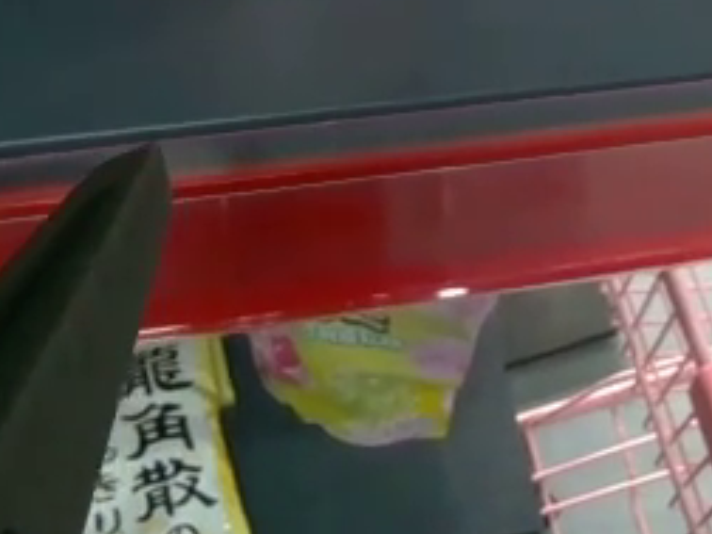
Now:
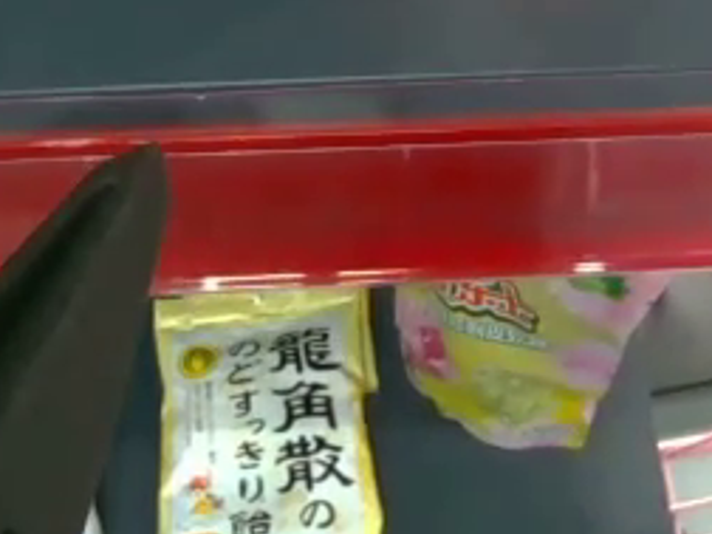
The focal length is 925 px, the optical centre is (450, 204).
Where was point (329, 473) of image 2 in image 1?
[189, 495]
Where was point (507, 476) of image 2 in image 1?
[372, 474]
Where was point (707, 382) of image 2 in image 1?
[560, 349]
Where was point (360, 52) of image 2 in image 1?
[166, 99]
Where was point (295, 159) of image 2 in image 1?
hidden
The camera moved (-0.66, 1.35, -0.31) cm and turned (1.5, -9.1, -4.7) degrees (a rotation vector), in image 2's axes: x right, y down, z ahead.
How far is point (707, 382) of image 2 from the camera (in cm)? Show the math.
In image 1: (560, 349)
Lens distortion: small
With the camera's turn undone = (560, 349) rotated by (-1.5, 9.1, 4.7) degrees = (700, 394)
Disparity in y = 394 - 382 = 12 px
Pixels from centre = 394 - 204 = 190 px
Depth = (focal length × move down - pixels from centre × move ahead) / disparity = (925 × 1.35 - 190 × (-0.31)) / 12 = (1248.75 - (-58.9)) / 12 = 1307.65 / 12 = 109.0 cm
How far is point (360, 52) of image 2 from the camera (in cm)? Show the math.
In image 1: (166, 99)
Lens distortion: small
With the camera's turn undone = (166, 99) rotated by (-1.5, 9.1, 4.7) degrees = (329, 110)
Disparity in y = 110 - 52 = 58 px
Pixels from centre = 110 - 204 = -94 px
Depth = (focal length × move down - pixels from centre × move ahead) / disparity = (925 × 1.35 - (-94) × (-0.31)) / 58 = (1248.75 - 29.14) / 58 = 1219.61 / 58 = 21.0 cm
